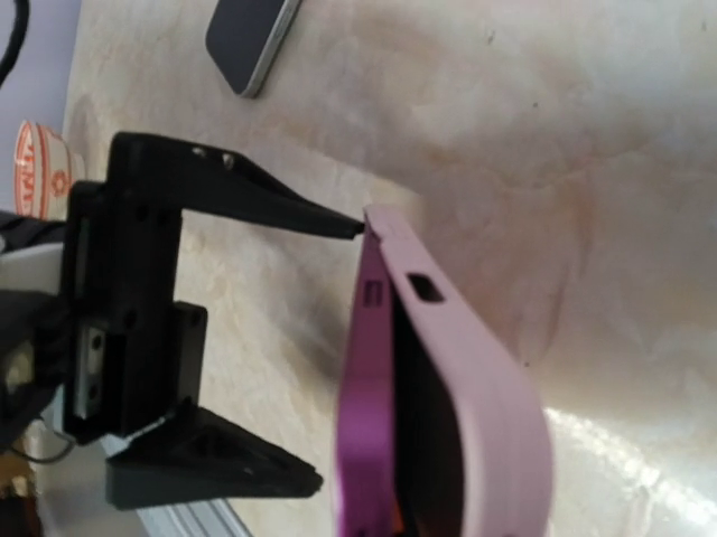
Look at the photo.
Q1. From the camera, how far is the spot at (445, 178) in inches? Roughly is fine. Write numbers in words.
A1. eight inches

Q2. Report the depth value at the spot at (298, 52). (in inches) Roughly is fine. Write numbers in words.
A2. eleven inches

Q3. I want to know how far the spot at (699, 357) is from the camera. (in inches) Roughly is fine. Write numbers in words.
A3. six inches

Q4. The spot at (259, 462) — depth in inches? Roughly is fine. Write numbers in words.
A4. nine inches

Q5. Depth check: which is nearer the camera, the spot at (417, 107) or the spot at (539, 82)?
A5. the spot at (539, 82)

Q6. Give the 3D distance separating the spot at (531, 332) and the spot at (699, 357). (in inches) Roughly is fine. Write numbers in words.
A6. two inches

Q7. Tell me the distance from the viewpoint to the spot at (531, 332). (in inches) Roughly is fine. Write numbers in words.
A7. seven inches

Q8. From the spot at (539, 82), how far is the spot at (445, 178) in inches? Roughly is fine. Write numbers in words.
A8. two inches

